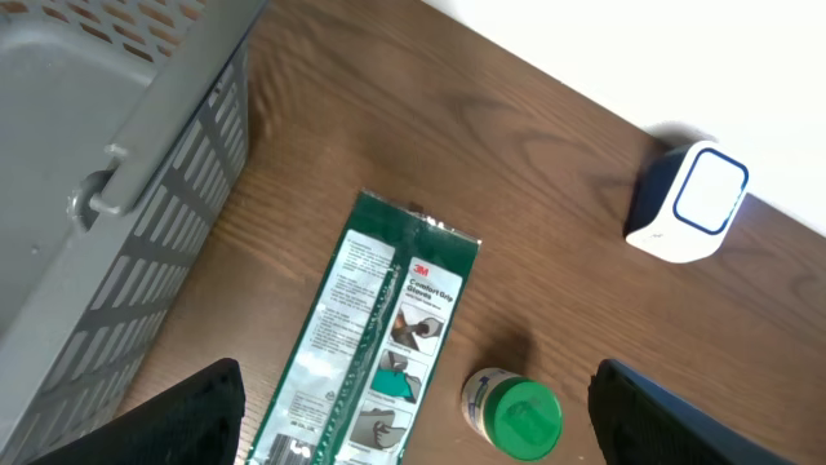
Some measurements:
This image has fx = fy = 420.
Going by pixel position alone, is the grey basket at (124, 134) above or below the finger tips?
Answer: In the picture, the grey basket at (124, 134) is above the finger tips.
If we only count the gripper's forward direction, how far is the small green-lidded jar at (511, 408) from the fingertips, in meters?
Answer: About 0.185 meters.
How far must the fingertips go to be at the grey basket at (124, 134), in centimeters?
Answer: Looks like 12.3 centimeters.
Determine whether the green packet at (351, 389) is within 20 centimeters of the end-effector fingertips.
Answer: No.
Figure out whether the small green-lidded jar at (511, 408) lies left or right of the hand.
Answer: Looks like right.
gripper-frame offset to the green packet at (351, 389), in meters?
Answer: Move the gripper 0.060 meters to the left, 0.231 meters down and 0.216 meters forward.
